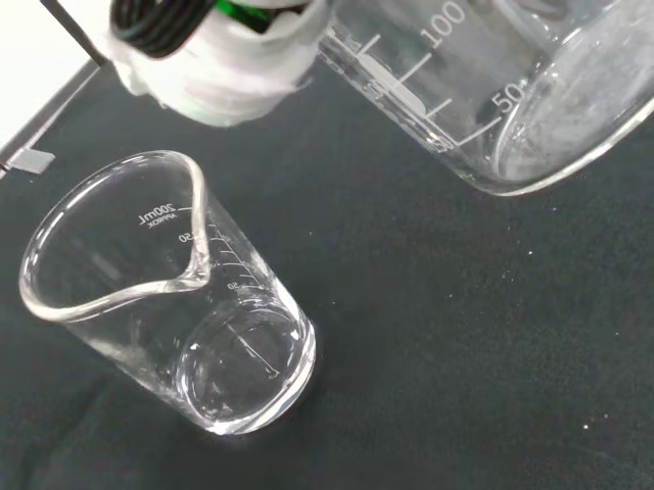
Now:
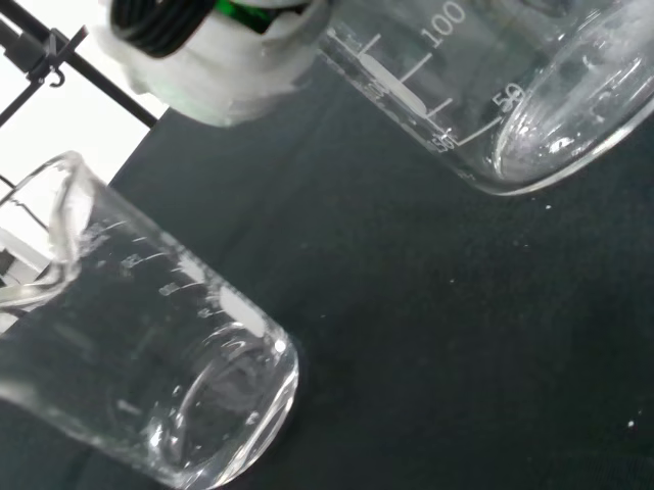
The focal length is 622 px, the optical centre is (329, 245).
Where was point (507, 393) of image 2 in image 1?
[495, 392]
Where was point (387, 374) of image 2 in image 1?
[395, 362]
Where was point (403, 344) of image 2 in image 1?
[408, 340]
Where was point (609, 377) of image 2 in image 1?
[571, 392]
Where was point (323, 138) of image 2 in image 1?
[319, 130]
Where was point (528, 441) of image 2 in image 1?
[511, 429]
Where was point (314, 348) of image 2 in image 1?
[325, 329]
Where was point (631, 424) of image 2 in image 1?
[585, 427]
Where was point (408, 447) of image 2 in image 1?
[415, 422]
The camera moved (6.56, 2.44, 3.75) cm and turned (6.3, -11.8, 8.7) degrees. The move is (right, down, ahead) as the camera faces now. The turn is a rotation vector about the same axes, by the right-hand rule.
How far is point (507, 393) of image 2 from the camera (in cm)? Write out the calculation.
In image 1: (495, 392)
Lens distortion: small
Without the rotation = (495, 392) rotated by (-6.3, 11.8, -8.7) degrees = (680, 442)
Disparity in x = 680 - 507 = 173 px
Pixels from centre = 680 - 329 = 351 px
Depth = (focal length * move right - pixels from centre * move ahead) / disparity = (622 * 6.56 - 351 * 3.75) / 173 = (4080.32 - 1316.25) / 173 = 2764.07 / 173 = 16.0 cm
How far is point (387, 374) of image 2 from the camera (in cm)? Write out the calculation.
In image 1: (395, 362)
Lens distortion: small
Without the rotation = (395, 362) rotated by (-6.3, 11.8, -8.7) degrees = (557, 420)
Disparity in x = 557 - 387 = 170 px
Pixels from centre = 557 - 329 = 228 px
Depth = (focal length * move right - pixels from centre * move ahead) / disparity = (622 * 6.56 - 228 * 3.75) / 170 = (4080.32 - 855) / 170 = 3225.32 / 170 = 19.0 cm
